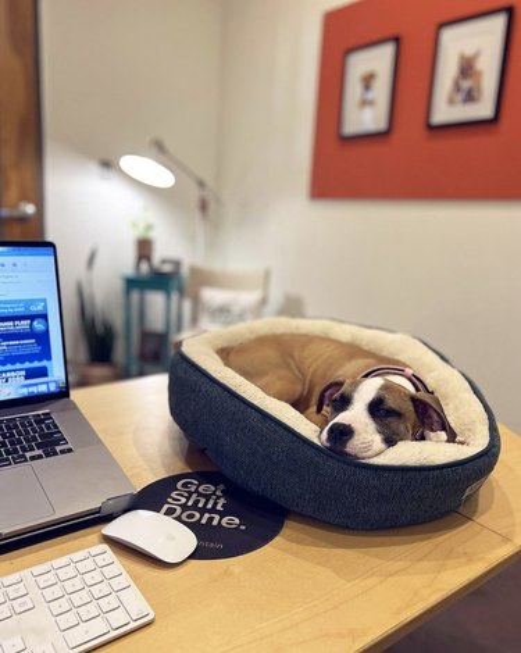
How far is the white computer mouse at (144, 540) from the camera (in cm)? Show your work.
Edges: (112, 520), (191, 555)
True size ≈ 11.8 cm
Apparent size = sqrt((191 - 112)^2 + (555 - 520)^2) = 86 px
Focal length ≈ 510 px
Depth = focal length * true size / apparent size = 510 * 11.8 / 86 = 70.0 cm
